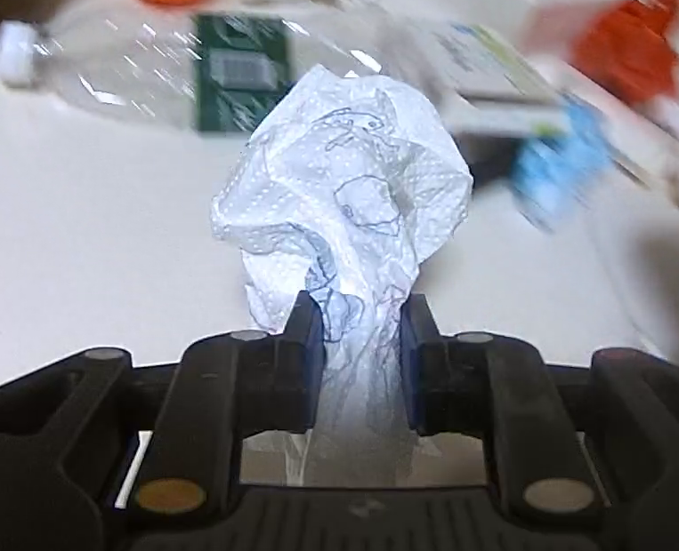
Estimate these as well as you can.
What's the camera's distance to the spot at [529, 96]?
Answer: 33.5 cm.
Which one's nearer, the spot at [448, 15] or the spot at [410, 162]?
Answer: The spot at [410, 162].
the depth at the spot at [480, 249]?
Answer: 30.9 cm.
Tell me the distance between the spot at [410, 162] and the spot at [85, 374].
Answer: 10.6 cm.
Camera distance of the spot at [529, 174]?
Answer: 32.5 cm.
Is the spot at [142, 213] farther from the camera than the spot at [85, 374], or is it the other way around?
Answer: The spot at [142, 213].
